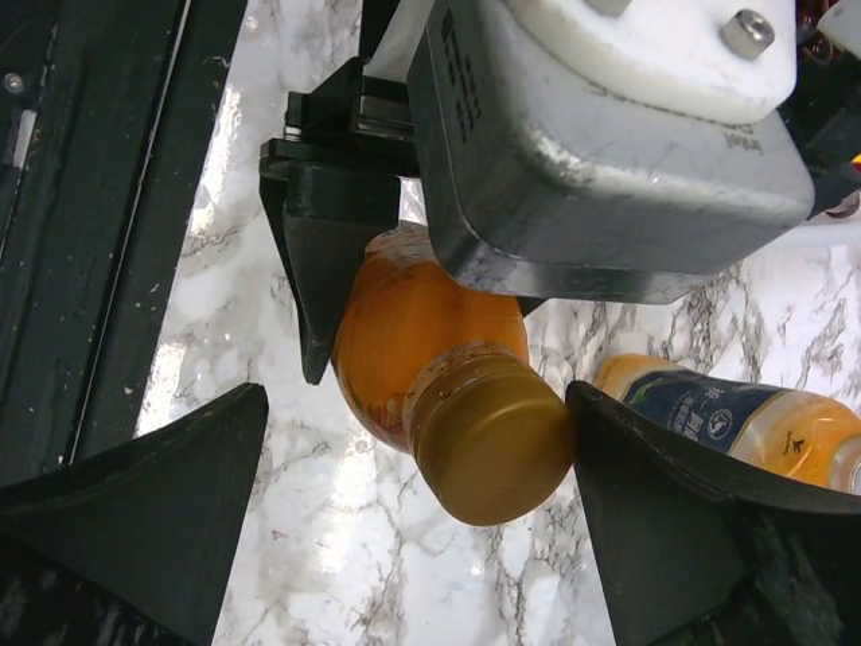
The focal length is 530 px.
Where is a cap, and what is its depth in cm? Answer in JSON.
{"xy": [489, 427], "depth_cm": 11.9}
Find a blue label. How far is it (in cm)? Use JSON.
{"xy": [704, 409], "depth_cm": 30.1}
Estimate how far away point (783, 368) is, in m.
0.460
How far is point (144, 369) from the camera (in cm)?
35.3
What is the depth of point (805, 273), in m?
0.458
